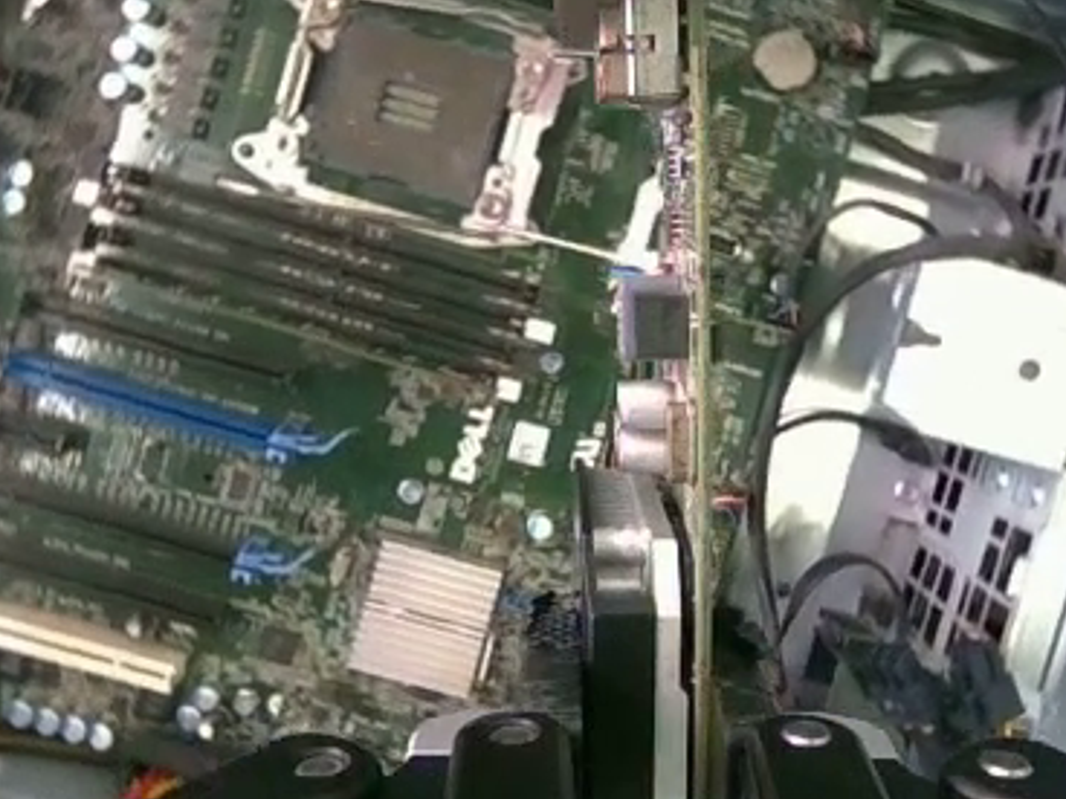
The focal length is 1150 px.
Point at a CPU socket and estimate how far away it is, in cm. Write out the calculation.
Pixel: (415, 108)
Edge pixels: (284, 71), (537, 145)
Size in pixels = √((537 − 284)² + (145 − 71)²) = 264 px
Actual size ≈ 8.6 cm
Depth = focal length × actual size ÷ size in pixels = 1150 × 8.6 ÷ 264 = 37.5 cm
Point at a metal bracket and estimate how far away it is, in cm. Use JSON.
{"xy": [1015, 369], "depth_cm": 30.2}
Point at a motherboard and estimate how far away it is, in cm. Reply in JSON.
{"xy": [282, 224], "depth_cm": 37.2}
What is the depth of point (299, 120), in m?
0.37
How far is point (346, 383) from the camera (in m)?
0.38
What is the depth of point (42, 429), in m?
0.37
